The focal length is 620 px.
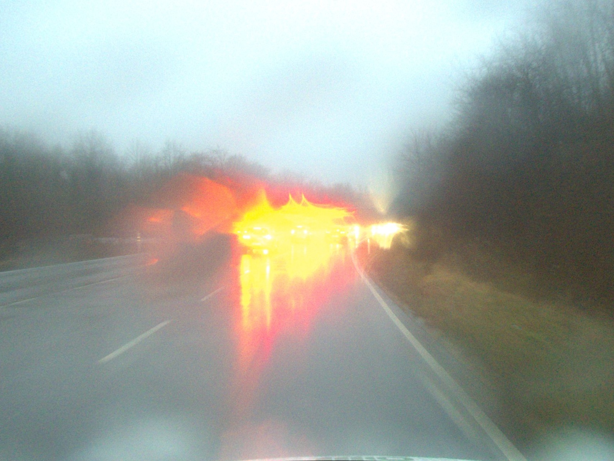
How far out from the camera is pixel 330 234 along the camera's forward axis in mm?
47113

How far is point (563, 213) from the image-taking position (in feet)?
55.7

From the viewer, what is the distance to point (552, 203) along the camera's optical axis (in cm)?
1773

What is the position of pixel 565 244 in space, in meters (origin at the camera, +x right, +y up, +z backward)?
(6.80, -0.36, -16.01)

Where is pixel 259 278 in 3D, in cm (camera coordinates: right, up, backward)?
(-270, -257, -3518)

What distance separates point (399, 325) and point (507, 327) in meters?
1.80

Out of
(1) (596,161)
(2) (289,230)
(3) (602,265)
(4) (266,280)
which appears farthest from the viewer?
(2) (289,230)

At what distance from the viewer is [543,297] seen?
17.6 m

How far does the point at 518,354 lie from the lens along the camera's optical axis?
8125mm

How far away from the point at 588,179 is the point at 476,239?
373 inches

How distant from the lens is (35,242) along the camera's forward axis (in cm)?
3531

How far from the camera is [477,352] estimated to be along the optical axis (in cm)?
835

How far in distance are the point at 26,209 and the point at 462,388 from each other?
3522 cm

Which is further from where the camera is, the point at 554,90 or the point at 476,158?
the point at 476,158

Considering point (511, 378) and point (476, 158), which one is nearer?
point (511, 378)

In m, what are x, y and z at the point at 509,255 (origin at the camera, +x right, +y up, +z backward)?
(7.35, -0.86, -22.24)

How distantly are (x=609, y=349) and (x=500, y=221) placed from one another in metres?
12.2

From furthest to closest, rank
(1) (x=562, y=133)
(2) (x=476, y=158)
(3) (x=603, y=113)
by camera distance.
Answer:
1. (2) (x=476, y=158)
2. (1) (x=562, y=133)
3. (3) (x=603, y=113)

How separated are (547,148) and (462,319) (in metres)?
11.2

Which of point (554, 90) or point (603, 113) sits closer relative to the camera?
point (603, 113)

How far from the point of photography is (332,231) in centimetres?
4711

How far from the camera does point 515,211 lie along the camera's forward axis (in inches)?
798

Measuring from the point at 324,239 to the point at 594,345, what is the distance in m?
38.0
